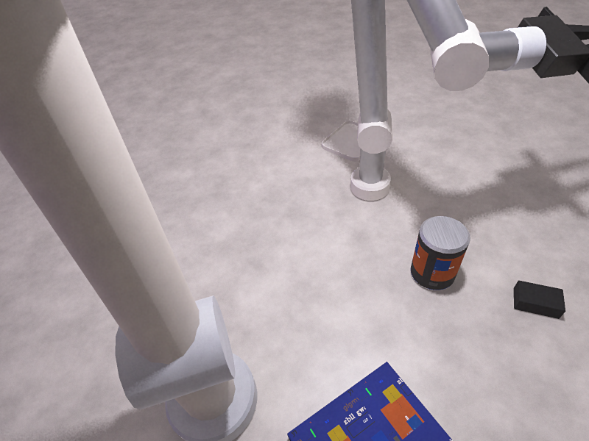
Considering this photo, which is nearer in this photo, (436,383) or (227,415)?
(227,415)

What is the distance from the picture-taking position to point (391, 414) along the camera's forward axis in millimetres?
516

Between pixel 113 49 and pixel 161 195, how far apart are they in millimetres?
855

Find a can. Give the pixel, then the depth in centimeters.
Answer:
(439,252), 58.3 centimeters

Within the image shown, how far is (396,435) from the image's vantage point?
0.500m

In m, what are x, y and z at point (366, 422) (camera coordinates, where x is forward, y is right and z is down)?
(0.513, 0.093, 0.263)

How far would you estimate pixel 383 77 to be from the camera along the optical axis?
2.070 ft

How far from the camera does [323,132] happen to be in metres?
0.978

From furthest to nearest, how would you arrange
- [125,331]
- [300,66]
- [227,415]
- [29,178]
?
[300,66] → [227,415] → [125,331] → [29,178]

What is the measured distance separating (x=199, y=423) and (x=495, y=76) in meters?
1.104

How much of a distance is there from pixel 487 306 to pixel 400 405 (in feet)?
0.748

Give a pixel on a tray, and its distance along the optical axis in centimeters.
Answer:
[344,141], 94.3 centimeters

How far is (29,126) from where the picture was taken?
0.232 m

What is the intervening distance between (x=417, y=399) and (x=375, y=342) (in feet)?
0.342

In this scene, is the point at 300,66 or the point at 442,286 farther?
the point at 300,66

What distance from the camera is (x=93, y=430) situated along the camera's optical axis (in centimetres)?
55.5

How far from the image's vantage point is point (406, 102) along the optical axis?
1036 millimetres

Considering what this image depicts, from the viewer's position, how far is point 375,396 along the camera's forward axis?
1.749 feet

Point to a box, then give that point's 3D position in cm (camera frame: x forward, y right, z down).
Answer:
[539, 299], at (60.5, 37.5, 12.1)

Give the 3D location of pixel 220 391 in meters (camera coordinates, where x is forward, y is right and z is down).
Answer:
(0.487, -0.091, 0.212)
